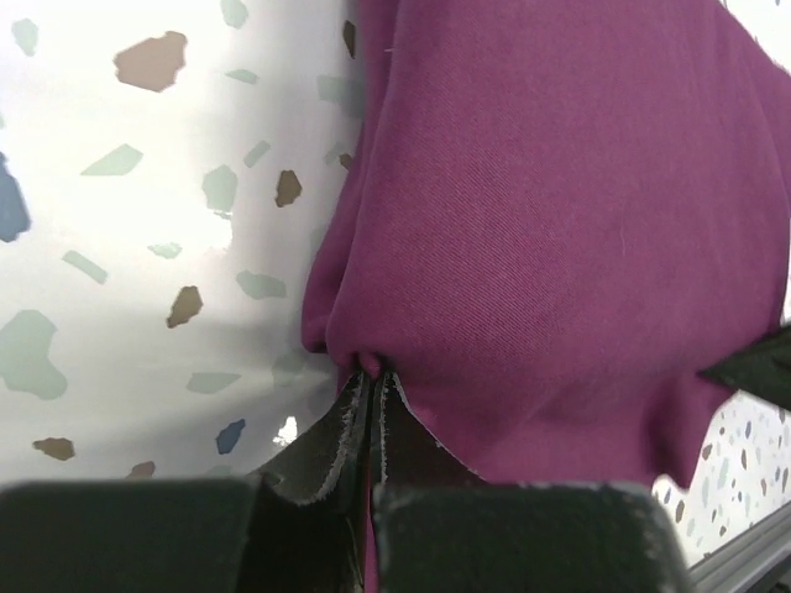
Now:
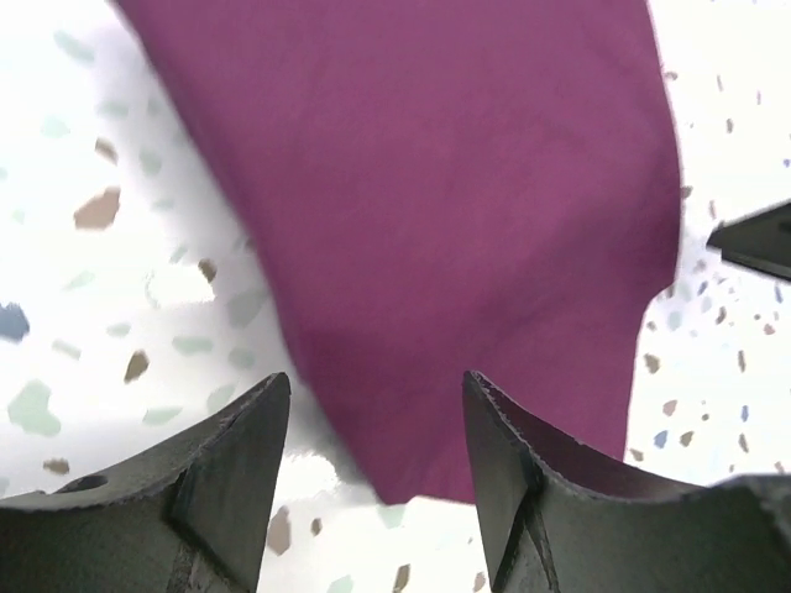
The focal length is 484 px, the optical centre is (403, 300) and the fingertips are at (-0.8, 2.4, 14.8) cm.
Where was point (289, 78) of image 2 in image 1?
out of view
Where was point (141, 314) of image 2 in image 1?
[200, 232]
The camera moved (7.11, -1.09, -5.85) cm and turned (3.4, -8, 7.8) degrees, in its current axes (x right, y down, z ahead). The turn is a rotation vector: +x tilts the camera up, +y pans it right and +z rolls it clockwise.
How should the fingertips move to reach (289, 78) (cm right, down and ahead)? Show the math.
Same point in image 1: out of view, so can't triangulate
Estimated depth ~ 17.7 cm
Right of the camera = (x - centre x) * depth / focal length = (289 - 403) * 17.7 / 484 = -4.2 cm
Down from the camera = (y - centre y) * depth / focal length = (78 - 300) * 17.7 / 484 = -8.1 cm
Offset = (right, down, depth) - fingertips = (-4.2, -8.1, 17.7) - (-0.8, 2.4, 14.8) = (-3.4, -10.5, 2.9) cm
If I closed now, would that point be between the fingertips? no
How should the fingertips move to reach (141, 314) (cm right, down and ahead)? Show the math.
Same point in image 1: (200, 232)
Lens distortion: small
Without the rotation = (200, 232) rotated by (-3.4, 8, -7.8) degrees = (271, 286)
Parallax in x = 271 - 141 = 130 px
Pixels from centre = 271 - 403 = -132 px
Depth = (focal length * move right - pixels from centre * move ahead) / parallax = (484 * 7.11 - (-132) * (-5.85)) / 130 = (3441.24 - 772.2) / 130 = 2669.04 / 130 = 20.5 cm
Right of the camera = (x - centre x) * depth / focal length = (141 - 403) * 20.5 / 484 = -11.1 cm
Down from the camera = (y - centre y) * depth / focal length = (314 - 300) * 20.5 / 484 = 0.6 cm
Offset = (right, down, depth) - fingertips = (-11.1, 0.6, 20.5) - (-0.8, 2.4, 14.8) = (-10.3, -1.8, 5.7) cm
If I closed now, would that point be between the fingertips? no
